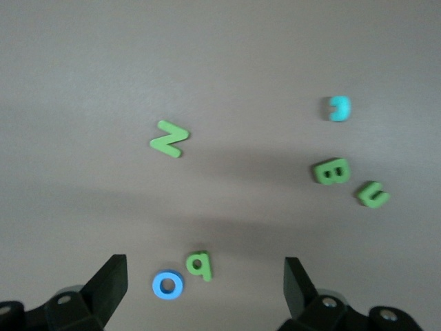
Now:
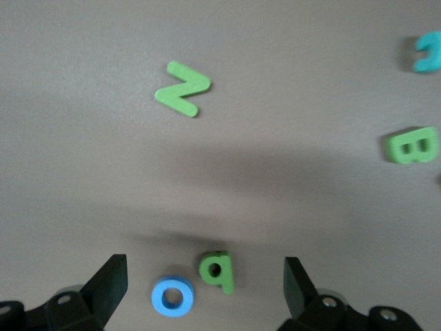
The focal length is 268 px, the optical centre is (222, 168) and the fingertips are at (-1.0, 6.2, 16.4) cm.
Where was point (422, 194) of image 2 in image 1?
[342, 205]
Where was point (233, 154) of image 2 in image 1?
[207, 181]
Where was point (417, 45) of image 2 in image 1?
[330, 103]
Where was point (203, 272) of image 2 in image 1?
[189, 266]
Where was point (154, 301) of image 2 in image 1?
[154, 289]
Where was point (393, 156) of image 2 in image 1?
[319, 179]
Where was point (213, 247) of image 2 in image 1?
[196, 248]
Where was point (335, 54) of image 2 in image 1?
[275, 110]
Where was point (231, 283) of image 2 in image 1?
[209, 273]
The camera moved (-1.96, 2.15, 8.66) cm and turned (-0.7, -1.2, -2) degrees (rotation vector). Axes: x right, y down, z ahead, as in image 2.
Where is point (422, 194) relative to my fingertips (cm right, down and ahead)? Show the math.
In image 1: (342, 205)
Lens distortion: small
With the camera's turn undone = (342, 205) rotated by (0.7, 1.2, 2) degrees = (347, 206)
Parallax in x = 347 − 422 = -75 px
Pixels from centre = 347 − 222 = 125 px
Depth = (focal length × move right − pixels from centre × move ahead) ÷ parallax = (268 × (-1.96) − 125 × 8.66) ÷ (-75) = (-525.28 − 1082.5) ÷ (-75) = -1607.78 ÷ (-75) = 21.4 cm
Right of the camera ≈ 16.2 cm
Down from the camera ≈ 2.1 cm
From the fingertips = (right, down, depth) − fingertips = (16.2, 2.1, 21.4) − (-1.0, 6.2, 16.4) = (17.2, -4.1, 5.0) cm
Between the fingers? no
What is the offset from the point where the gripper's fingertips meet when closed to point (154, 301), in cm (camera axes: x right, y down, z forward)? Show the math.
In image 1: (154, 289)
Lens distortion: small
With the camera's turn undone = (154, 289) rotated by (0.7, 1.2, 2) degrees = (156, 282)
Parallax in y = 282 − 301 = -19 px
Pixels from centre = 282 − 168 = 114 px
Depth = (focal length × move down − pixels from centre × move ahead) ÷ parallax = (268 × 2.15 − 114 × 8.66) ÷ (-19) = (576.2 − 987.24) ÷ (-19) = -411.04 ÷ (-19) = 21.6 cm
Right of the camera = (x − centre x) × depth ÷ focal length = (154 − 222) × 21.6 ÷ 268 = -5.5 cm
Down from the camera = (y − centre y) × depth ÷ focal length = (301 − 168) × 21.6 ÷ 268 = 10.7 cm
From the fingertips = (right, down, depth) − fingertips = (-5.5, 10.7, 21.6) − (-1.0, 6.2, 16.4) = (-4.5, 4.5, 5.2) cm
Between the fingers? no
